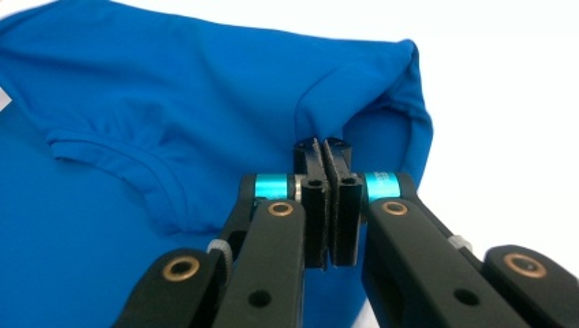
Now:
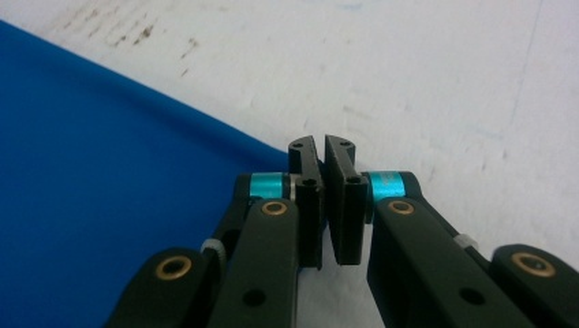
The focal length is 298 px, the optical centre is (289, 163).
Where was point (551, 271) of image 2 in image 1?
on the gripper
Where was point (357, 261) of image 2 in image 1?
on the gripper
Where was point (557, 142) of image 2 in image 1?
out of view
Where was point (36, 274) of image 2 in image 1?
hidden
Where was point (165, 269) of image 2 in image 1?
on the gripper
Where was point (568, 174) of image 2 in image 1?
out of view
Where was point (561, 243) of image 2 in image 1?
out of view
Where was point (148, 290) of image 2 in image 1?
on the gripper
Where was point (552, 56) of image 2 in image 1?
out of view
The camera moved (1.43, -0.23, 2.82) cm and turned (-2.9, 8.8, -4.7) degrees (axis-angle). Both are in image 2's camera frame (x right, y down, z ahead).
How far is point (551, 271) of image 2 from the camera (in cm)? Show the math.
Match in image 1: it moves with the camera, so can't triangulate
Estimated depth ≈ 5.5 cm
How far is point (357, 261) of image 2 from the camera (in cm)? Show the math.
Match in image 1: it moves with the camera, so can't triangulate
Estimated depth ≈ 8.9 cm
